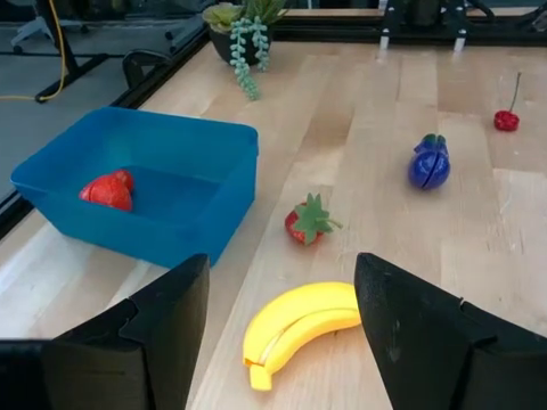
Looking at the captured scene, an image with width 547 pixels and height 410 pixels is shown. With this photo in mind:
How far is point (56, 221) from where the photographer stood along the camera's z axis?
0.304m

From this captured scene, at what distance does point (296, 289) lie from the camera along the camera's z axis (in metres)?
0.235

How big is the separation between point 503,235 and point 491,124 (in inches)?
6.64

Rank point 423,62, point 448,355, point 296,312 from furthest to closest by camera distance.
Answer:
point 423,62, point 296,312, point 448,355

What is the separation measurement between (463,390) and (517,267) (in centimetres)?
25.9

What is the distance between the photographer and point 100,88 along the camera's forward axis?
2466 mm

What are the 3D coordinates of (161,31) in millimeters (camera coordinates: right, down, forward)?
(-1007, -1553, 3240)

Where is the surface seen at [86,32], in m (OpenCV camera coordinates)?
(-1.790, -1.647, 3.402)

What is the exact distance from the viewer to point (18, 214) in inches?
13.50

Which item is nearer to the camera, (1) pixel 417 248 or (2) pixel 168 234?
(2) pixel 168 234

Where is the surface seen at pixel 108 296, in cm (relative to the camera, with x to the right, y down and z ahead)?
(-12.7, 7.1, 27.6)

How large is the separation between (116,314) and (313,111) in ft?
1.381

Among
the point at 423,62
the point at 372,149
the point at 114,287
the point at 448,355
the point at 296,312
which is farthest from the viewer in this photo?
the point at 423,62

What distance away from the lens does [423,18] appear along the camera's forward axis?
1.864ft

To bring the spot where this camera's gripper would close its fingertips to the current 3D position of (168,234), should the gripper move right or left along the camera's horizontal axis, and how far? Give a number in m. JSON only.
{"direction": "left", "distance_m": 0.077}

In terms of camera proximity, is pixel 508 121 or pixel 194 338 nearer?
pixel 194 338

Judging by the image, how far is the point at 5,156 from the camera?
1924 millimetres

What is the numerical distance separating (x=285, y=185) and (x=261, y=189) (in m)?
0.024

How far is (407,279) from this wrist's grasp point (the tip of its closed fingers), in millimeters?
36

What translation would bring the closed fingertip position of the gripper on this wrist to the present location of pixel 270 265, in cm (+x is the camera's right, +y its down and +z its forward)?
(-0.6, 2.8, 17.9)

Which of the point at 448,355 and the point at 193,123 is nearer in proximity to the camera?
the point at 448,355

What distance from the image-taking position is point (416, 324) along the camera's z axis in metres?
0.077

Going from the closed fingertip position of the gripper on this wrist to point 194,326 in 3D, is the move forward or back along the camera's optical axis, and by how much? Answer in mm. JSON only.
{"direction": "back", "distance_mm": 21}

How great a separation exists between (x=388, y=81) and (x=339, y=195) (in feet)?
0.783

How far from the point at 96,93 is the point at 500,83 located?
2508mm

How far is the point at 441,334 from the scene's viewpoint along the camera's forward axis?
0.223ft

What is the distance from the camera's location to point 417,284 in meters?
0.084
